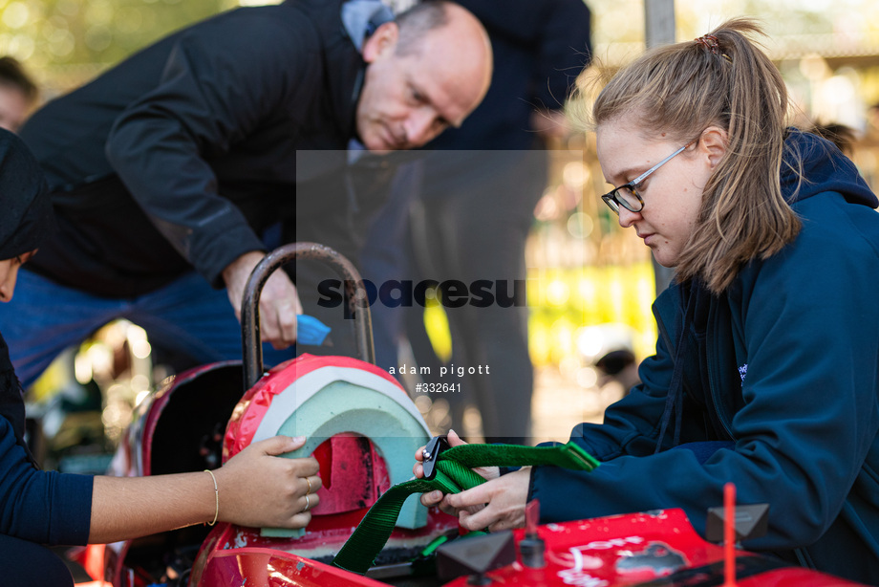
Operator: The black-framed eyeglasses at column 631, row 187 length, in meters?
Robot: Probably 0.140 m.
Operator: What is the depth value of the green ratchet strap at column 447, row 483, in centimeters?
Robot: Maybe 149.8 cm.
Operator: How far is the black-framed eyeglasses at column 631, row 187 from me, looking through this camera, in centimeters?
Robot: It's roughly 154.9 cm from the lens.
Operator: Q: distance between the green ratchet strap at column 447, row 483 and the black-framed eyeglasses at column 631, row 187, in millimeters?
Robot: 444 mm or so.
